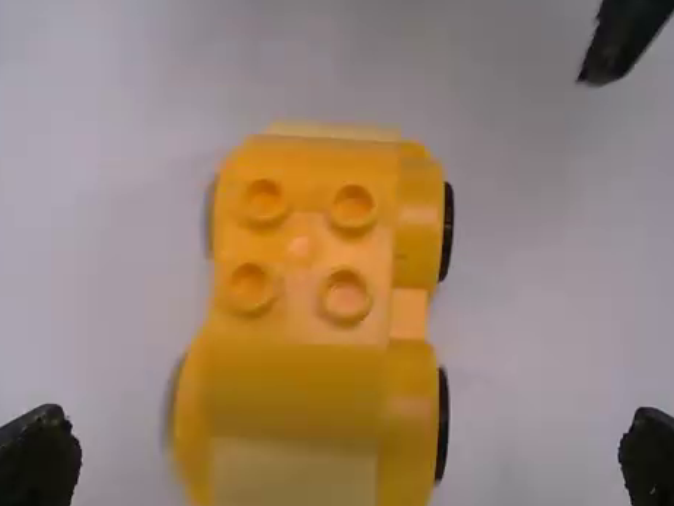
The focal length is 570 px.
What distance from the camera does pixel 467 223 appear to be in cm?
17.0

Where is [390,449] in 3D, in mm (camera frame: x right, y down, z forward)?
(11, 41, 118)

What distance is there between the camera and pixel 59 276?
0.555ft

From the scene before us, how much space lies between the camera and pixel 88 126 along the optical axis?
187 millimetres

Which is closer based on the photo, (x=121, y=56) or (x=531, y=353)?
(x=531, y=353)

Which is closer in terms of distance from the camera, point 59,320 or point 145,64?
point 59,320

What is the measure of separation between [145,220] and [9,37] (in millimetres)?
94

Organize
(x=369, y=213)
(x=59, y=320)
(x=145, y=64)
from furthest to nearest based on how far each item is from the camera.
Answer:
(x=145, y=64) → (x=59, y=320) → (x=369, y=213)

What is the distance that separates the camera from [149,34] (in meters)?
0.200

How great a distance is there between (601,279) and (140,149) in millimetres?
147

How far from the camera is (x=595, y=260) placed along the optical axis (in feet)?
0.539

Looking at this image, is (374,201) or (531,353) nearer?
(374,201)

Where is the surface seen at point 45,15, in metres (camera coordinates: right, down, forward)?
(-0.106, -0.087, 0.205)

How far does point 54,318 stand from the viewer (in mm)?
165

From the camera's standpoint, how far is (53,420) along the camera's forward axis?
0.090 meters

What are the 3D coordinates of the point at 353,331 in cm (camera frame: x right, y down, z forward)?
(0.3, 1.5, 10.9)

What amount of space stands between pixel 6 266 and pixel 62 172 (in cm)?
3.3

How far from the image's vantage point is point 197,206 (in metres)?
0.175

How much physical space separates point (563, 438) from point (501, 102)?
0.340ft

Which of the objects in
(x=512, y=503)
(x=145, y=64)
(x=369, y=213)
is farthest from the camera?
(x=145, y=64)

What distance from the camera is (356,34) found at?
0.643ft

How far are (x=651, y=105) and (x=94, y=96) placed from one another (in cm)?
18.5

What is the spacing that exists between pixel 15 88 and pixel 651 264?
0.213 metres
